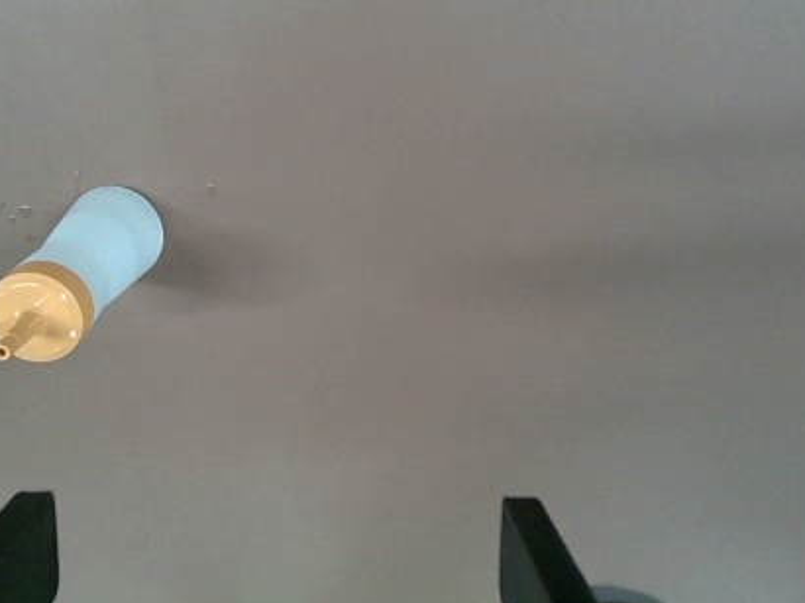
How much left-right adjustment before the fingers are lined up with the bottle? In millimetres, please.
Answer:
left by 142
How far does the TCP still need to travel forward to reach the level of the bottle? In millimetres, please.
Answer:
242
